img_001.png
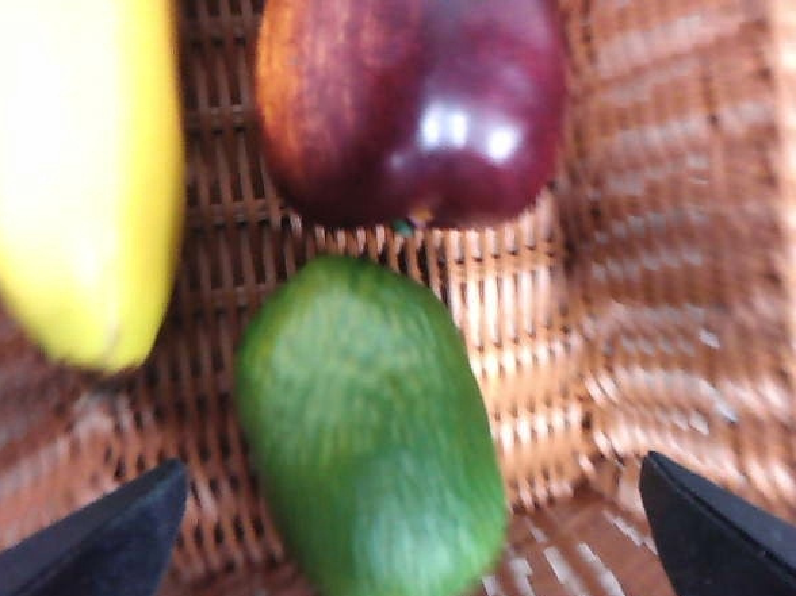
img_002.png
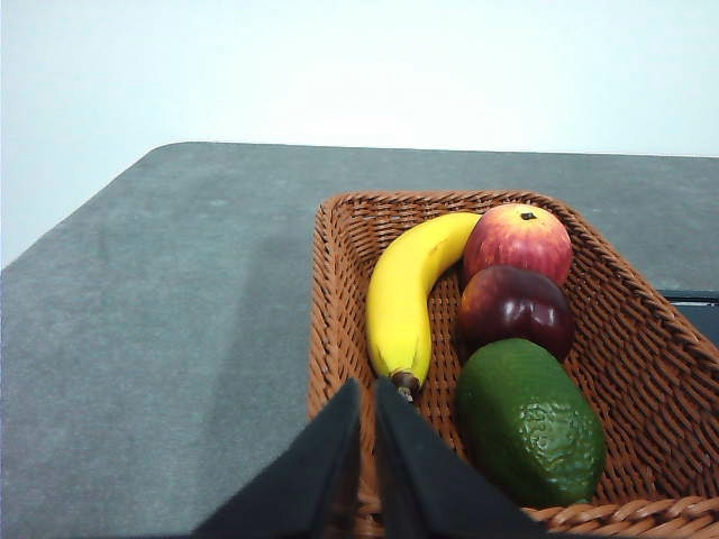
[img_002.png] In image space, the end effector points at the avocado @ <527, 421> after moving down.
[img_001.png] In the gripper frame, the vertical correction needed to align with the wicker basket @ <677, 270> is 3.1 cm up.
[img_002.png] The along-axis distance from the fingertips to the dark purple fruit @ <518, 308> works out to 14.9 cm.
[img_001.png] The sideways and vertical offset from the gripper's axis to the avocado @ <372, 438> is 0.9 cm to the left and 0.9 cm up.
